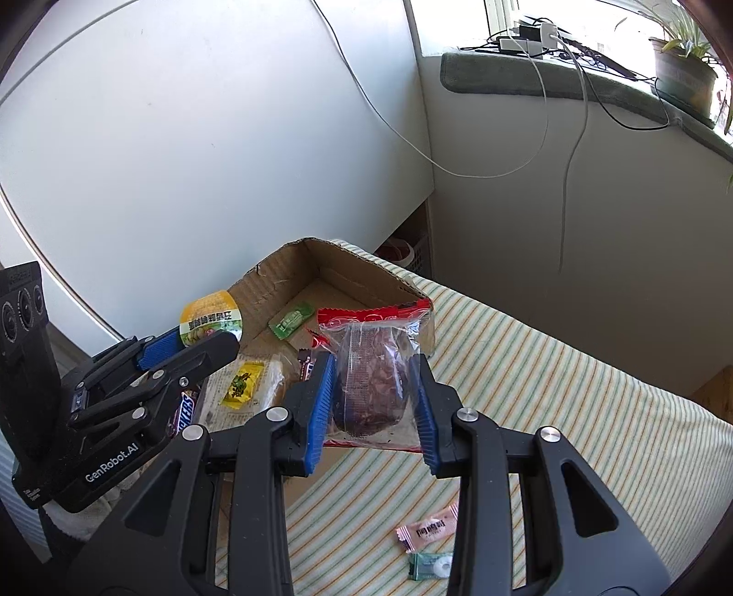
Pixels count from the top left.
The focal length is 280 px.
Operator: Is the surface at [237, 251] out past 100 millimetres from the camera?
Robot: yep
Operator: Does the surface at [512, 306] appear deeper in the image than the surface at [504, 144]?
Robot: yep
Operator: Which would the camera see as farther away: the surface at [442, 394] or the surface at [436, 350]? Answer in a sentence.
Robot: Comparing how far the surface at [442, 394] and the surface at [436, 350] are from the camera, the farther is the surface at [436, 350].
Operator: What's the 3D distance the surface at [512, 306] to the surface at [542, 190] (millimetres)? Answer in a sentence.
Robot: Between the surface at [512, 306] and the surface at [542, 190], the distance is 332 millimetres.
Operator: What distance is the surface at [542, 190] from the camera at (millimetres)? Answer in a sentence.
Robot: The estimated depth of the surface at [542, 190] from the camera is 416 millimetres.
